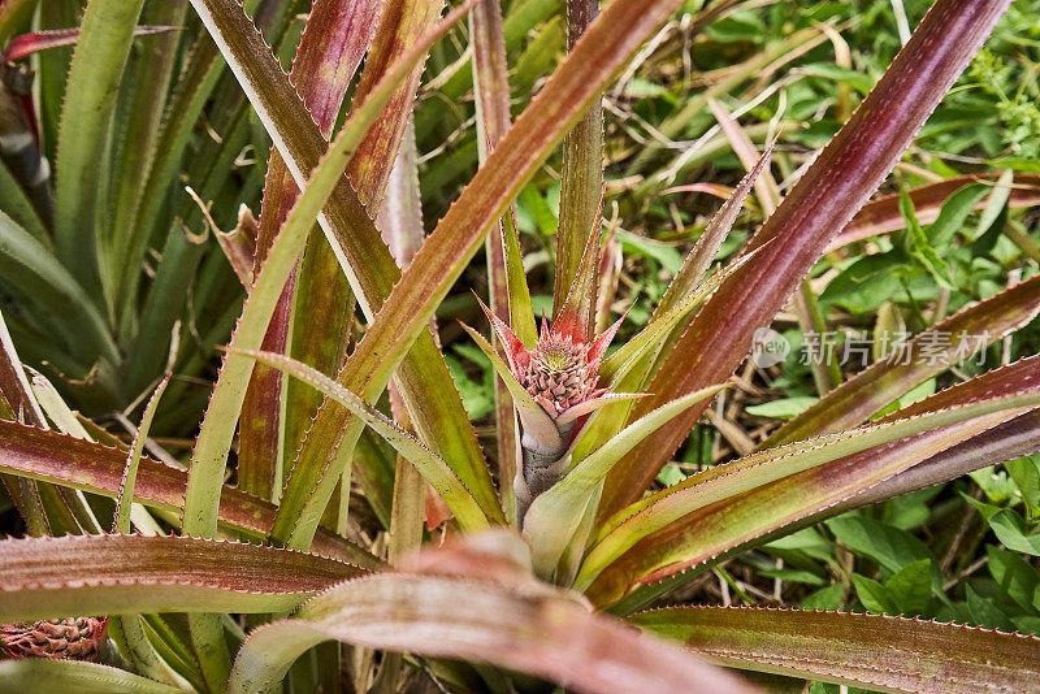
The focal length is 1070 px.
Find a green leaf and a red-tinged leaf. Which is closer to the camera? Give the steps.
Green leaf: at (391, 437), depth ≈ 67.5 cm
Red-tinged leaf: at (774, 510), depth ≈ 77.5 cm
Compare the depths: 67.5 < 77.5
Answer: green leaf
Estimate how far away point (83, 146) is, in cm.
96.5
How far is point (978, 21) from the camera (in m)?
0.77
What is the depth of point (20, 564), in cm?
59.4
